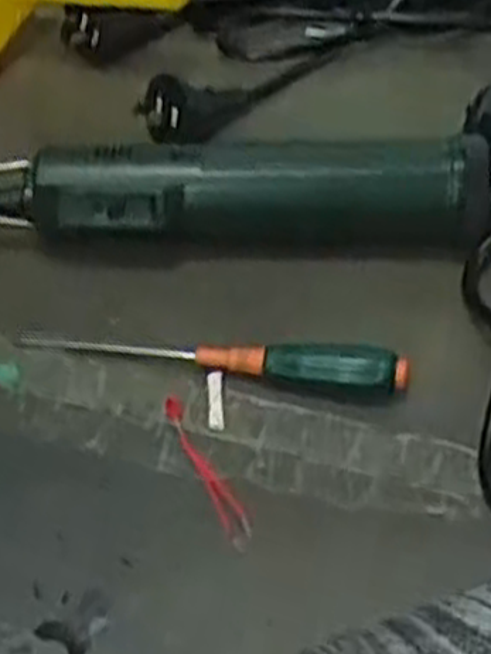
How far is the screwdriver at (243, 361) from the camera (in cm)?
41.9
